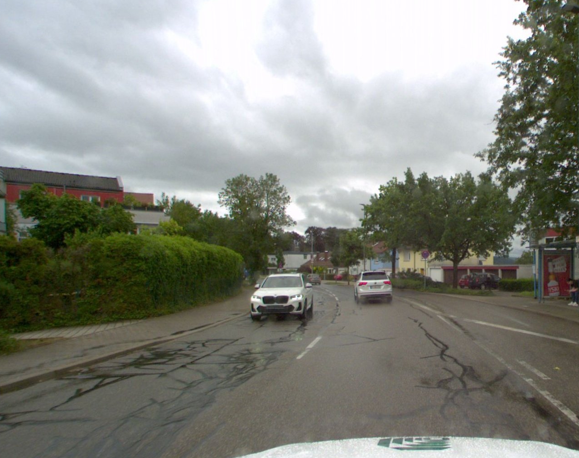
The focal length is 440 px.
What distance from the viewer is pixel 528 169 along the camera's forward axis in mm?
16485

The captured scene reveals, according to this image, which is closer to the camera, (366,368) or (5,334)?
(366,368)

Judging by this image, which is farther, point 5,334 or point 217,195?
point 217,195

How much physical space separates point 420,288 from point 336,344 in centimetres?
2329

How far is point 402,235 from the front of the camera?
35.1 m

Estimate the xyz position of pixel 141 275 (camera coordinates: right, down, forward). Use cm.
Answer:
(-472, 164, 1681)

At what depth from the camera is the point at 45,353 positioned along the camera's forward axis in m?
10.7

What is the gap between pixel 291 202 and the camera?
2120 inches

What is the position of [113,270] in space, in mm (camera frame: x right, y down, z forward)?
(-5442, 1434, 16427)

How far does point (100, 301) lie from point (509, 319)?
512 inches

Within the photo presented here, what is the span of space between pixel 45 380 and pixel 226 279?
72.1 ft

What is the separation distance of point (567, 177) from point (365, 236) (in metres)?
30.5

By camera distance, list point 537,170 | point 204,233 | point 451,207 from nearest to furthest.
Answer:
point 537,170, point 451,207, point 204,233

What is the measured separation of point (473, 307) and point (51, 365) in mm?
13134

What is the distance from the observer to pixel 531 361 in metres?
6.25

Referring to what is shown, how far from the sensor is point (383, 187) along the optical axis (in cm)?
4419

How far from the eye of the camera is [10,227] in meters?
37.3

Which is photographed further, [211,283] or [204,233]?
[204,233]

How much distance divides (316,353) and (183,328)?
289 inches

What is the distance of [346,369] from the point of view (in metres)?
6.87

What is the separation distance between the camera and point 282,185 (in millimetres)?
51626

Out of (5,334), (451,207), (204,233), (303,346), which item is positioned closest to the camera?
(303,346)

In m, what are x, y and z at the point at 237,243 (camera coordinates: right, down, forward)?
(-4.82, 1.60, 49.25)
